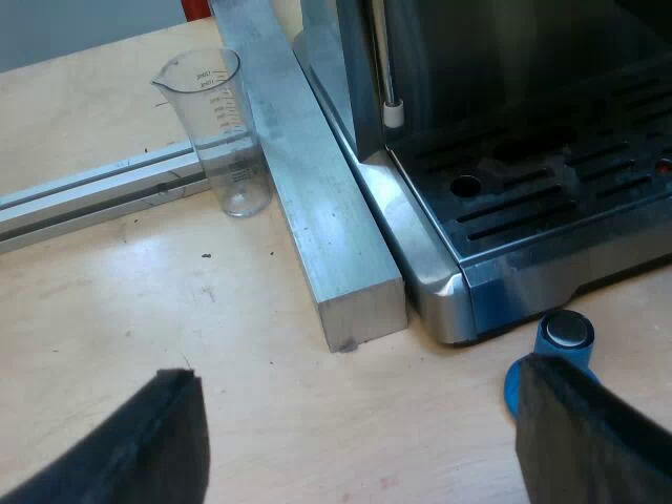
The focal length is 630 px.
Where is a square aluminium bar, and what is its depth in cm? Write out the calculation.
Pixel: (315, 210)
Edge pixels: (272, 178), (342, 154)
Span in pixels = √((342 - 272)² + (178 - 154)²) = 74 px
True span ≈ 5.0 cm
Depth = focal length × true span / span in pixels = 630 × 5.0 / 74 = 42.6 cm
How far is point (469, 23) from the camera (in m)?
0.381
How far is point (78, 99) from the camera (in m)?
0.618
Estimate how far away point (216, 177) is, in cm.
45.4
